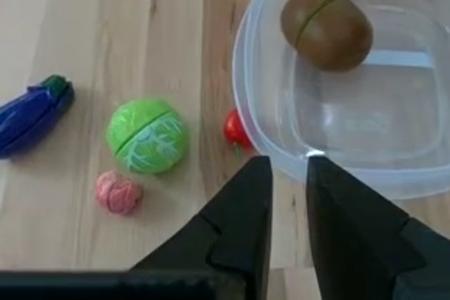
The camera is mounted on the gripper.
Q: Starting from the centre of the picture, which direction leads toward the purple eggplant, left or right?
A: left
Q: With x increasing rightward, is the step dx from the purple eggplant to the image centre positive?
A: yes
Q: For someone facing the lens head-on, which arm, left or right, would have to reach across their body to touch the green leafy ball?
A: left
